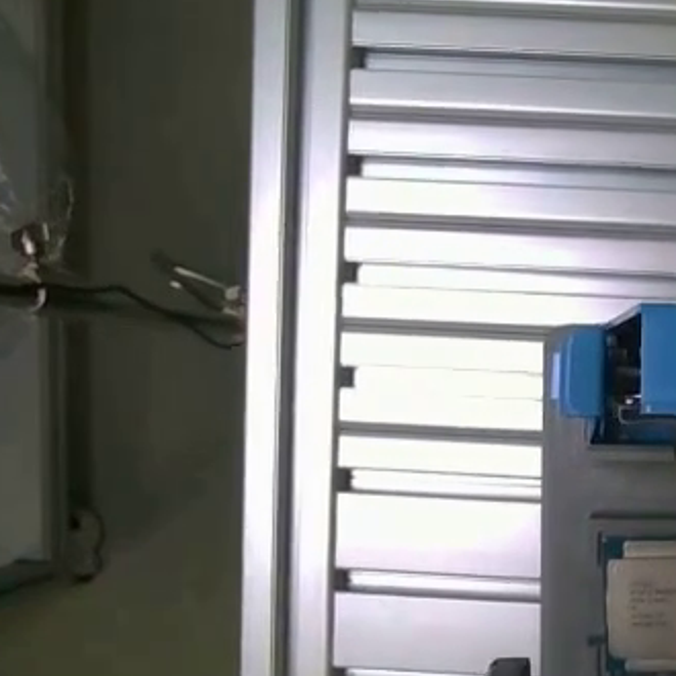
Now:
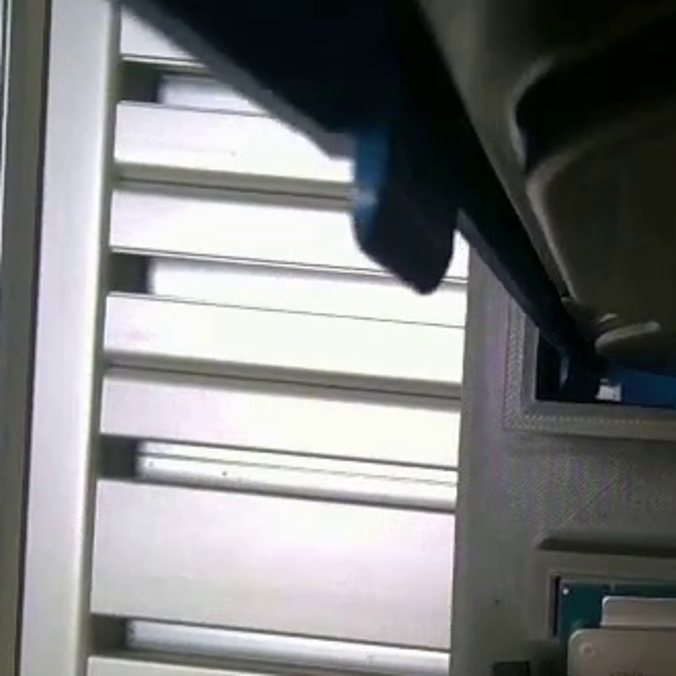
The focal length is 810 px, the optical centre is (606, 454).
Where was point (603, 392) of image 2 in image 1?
[621, 437]
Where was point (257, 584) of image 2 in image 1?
[429, 547]
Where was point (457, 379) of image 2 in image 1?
[540, 429]
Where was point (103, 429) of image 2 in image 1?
[339, 464]
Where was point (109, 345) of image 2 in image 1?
[340, 416]
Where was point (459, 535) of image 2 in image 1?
[544, 512]
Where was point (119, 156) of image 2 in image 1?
[344, 311]
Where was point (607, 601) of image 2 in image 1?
[626, 544]
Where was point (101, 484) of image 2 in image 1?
[339, 495]
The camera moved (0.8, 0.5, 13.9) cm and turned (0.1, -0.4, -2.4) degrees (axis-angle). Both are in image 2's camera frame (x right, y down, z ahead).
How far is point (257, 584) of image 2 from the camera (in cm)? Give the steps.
Match in image 1: (429, 547)
Lens distortion: small
With the camera's turn undone = (429, 547) rotated by (-0.1, 0.4, 2.4) degrees = (431, 541)
Disparity in x = 431 - 257 = 174 px
Pixels from centre = 431 - 606 = -175 px
Depth = (focal length * move right - pixels from centre * move ahead) / disparity = (810 * 0.8 - (-175) * 13.9) / 174 = (648 - (-2432.5)) / 174 = 3080.5 / 174 = 17.7 cm
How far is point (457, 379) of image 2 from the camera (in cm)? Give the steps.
Match in image 1: (540, 429)
Lens distortion: small
With the camera's turn undone = (540, 429) rotated by (-0.1, 0.4, 2.4) degrees = (547, 428)
Disparity in x = 547 - 457 = 90 px
Pixels from centre = 547 - 606 = -59 px
Depth = (focal length * move right - pixels from centre * move ahead) / disparity = (810 * 0.8 - (-59) * 13.9) / 90 = (648 - (-820.1)) / 90 = 1468.1 / 90 = 16.3 cm
